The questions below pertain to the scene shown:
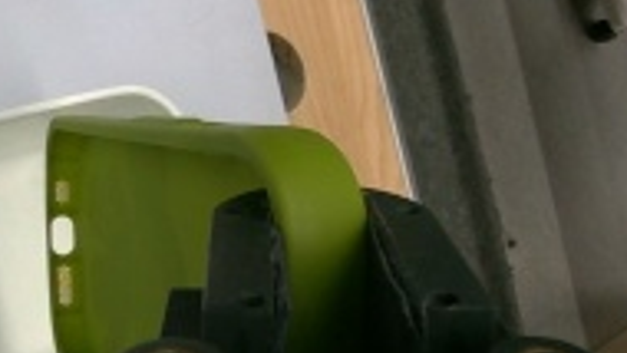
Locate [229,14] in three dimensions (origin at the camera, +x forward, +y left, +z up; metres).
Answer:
(0.379, 0.045, 0.085)

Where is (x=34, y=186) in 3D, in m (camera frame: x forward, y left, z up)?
(0.299, 0.120, -0.004)

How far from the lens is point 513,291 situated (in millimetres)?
1511

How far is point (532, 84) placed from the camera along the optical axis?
1.653 m

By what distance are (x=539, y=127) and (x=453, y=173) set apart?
12.35 inches

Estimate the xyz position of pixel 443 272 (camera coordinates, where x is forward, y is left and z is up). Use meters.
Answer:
(0.081, -0.014, -0.011)

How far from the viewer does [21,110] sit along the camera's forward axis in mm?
282

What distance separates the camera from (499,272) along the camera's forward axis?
4.904 feet

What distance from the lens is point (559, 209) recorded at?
165.2 centimetres

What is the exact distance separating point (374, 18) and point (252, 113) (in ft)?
3.412

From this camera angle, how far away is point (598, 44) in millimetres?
1849

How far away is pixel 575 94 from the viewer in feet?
5.768

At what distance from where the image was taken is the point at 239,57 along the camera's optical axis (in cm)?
37.9

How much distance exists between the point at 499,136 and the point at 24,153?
1.359 metres

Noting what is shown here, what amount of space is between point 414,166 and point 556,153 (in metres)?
0.459

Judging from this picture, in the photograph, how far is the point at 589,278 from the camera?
1.687 meters

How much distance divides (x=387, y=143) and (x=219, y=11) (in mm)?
150

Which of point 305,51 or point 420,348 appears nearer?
point 420,348

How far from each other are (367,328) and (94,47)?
272 mm
